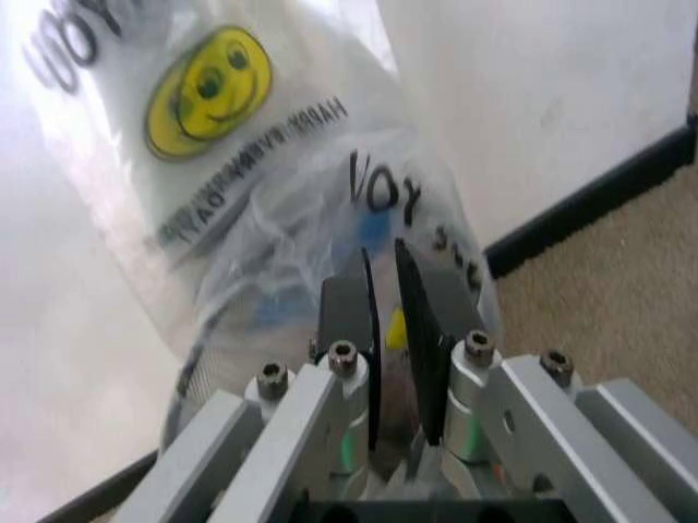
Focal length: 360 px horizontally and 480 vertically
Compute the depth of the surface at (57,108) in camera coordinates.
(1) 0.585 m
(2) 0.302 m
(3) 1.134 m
2
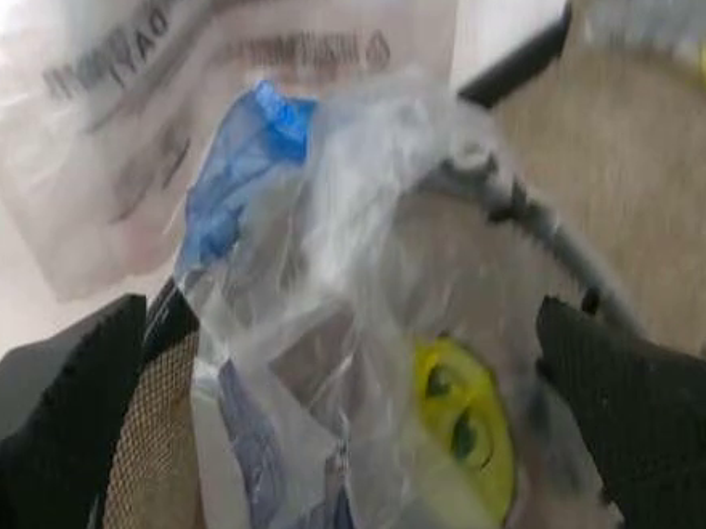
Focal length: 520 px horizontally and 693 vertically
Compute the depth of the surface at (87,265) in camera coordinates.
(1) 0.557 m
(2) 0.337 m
2
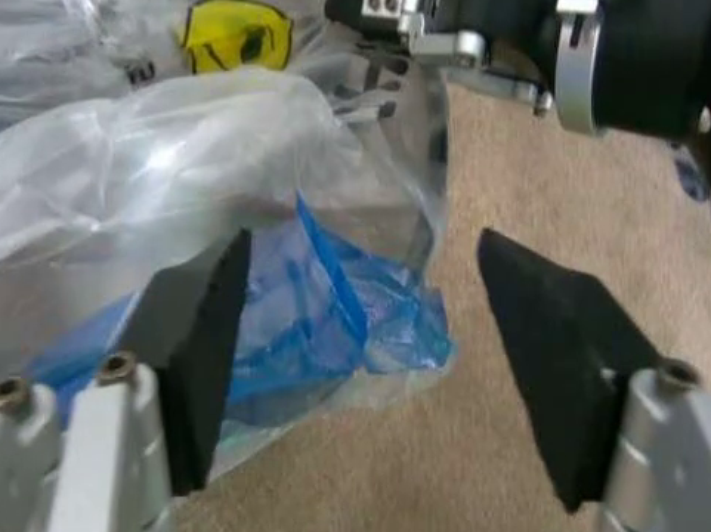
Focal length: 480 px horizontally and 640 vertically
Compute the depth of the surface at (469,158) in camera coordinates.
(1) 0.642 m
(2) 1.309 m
1
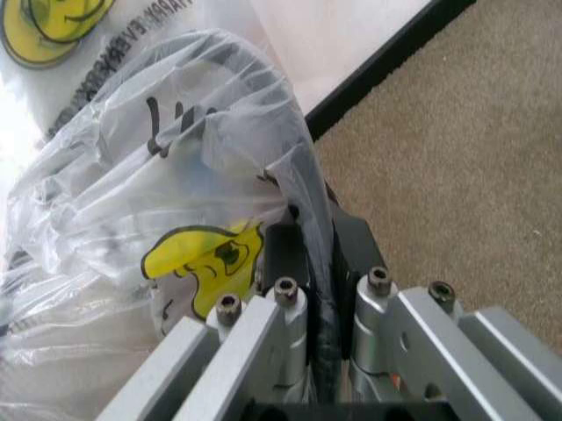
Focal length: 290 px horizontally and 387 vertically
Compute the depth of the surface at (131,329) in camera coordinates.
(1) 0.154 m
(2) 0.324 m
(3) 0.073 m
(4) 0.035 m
1
